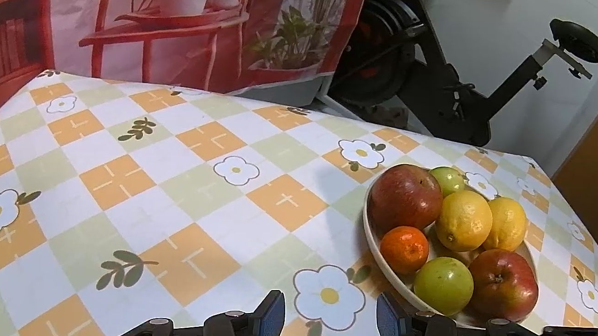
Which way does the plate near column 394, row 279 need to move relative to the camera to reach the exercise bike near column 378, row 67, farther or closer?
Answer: Farther.
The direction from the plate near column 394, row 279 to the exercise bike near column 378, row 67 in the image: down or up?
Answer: Up.
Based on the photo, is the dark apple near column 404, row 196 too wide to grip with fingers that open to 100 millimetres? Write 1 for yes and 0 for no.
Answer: 0
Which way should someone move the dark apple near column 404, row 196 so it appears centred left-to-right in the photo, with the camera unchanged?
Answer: Left.
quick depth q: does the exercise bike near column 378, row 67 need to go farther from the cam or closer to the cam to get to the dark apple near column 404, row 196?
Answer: Closer.
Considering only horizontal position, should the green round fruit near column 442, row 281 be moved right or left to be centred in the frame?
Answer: Left.
